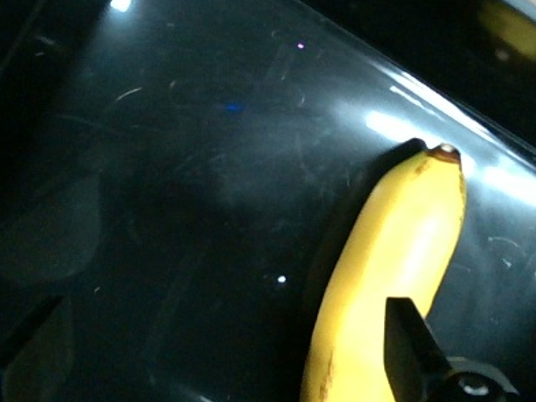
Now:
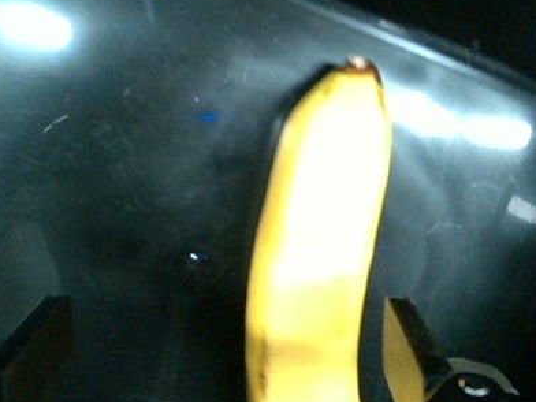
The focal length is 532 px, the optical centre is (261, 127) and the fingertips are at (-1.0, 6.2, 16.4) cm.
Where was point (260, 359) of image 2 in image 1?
[324, 375]
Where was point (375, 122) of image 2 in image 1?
[455, 204]
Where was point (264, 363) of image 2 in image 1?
[327, 379]
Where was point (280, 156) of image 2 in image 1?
[367, 211]
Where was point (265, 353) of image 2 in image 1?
[330, 371]
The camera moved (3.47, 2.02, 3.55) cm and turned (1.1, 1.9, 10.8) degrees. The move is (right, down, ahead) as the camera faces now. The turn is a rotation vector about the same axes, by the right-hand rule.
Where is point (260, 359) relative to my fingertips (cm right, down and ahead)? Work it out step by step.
Same point in image 1: (324, 375)
Lens distortion: small
With the camera's turn undone = (324, 375) rotated by (-1.1, -1.9, -10.8) degrees = (353, 372)
Disparity in x = 353 - 260 = 93 px
Pixels from centre = 353 - 261 = 92 px
Depth = (focal length · move right - pixels from centre · move ahead) / disparity = (532 · 3.47 - 92 · 3.55) / 93 = (1846.04 - 326.6) / 93 = 1519.44 / 93 = 16.3 cm
Right of the camera = (x - centre x) · depth / focal length = (260 - 261) · 16.3 / 532 = 0.0 cm
Down from the camera = (y - centre y) · depth / focal length = (359 - 127) · 16.3 / 532 = 7.1 cm
Offset = (right, down, depth) - fingertips = (0.0, 7.1, 16.3) - (-1.0, 6.2, 16.4) = (1.0, 0.9, -0.1) cm
Would closing now pinch that exact spot? yes
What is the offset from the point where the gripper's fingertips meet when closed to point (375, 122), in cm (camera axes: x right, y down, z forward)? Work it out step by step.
Same point in image 1: (455, 204)
Lens distortion: small
With the camera's turn undone = (455, 204) rotated by (-1.1, -1.9, -10.8) degrees = (448, 178)
Disparity in x = 448 - 375 = 73 px
Pixels from centre = 448 - 261 = 187 px
Depth = (focal length · move right - pixels from centre · move ahead) / disparity = (532 · 3.47 - 187 · 3.55) / 73 = (1846.04 - 663.85) / 73 = 1182.19 / 73 = 16.2 cm
Right of the camera = (x - centre x) · depth / focal length = (375 - 261) · 16.2 / 532 = 3.5 cm
Down from the camera = (y - centre y) · depth / focal length = (122 - 127) · 16.2 / 532 = -0.2 cm
Offset = (right, down, depth) - fingertips = (3.5, -0.2, 16.2) - (-1.0, 6.2, 16.4) = (4.5, -6.4, -0.2) cm
Would closing now pinch that exact spot? no
